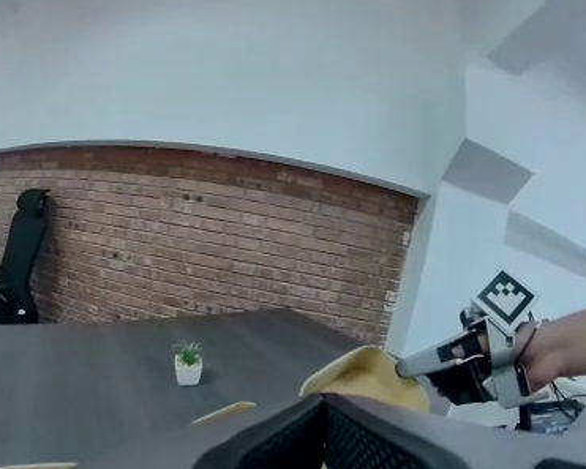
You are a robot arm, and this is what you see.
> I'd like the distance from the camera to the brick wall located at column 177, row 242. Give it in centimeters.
116.5 centimeters
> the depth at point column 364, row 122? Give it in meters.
1.019 meters
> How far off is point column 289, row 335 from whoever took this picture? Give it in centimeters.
77.0 centimeters
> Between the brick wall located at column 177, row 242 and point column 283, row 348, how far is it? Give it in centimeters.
80.7 centimeters
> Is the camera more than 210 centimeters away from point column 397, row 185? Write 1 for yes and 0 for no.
0
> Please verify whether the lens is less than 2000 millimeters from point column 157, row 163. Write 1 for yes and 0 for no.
1
